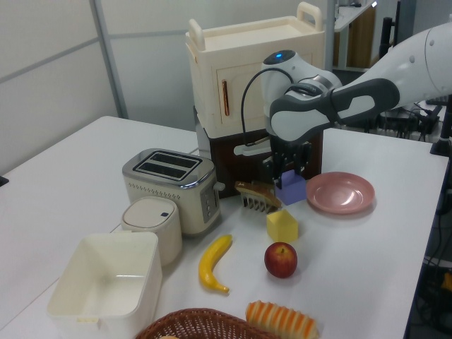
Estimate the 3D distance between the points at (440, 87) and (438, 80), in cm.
1.5
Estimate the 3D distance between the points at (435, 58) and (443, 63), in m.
0.015
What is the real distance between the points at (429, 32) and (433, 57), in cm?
4.9
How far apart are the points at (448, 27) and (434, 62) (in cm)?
5.6
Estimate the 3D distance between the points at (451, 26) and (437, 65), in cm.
6.0
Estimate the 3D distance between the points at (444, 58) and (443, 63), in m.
0.008
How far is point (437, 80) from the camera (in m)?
0.657
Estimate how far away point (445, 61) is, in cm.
63.5
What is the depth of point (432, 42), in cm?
65.0
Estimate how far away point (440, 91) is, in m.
0.674
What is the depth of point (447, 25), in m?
0.652
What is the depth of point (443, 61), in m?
0.638
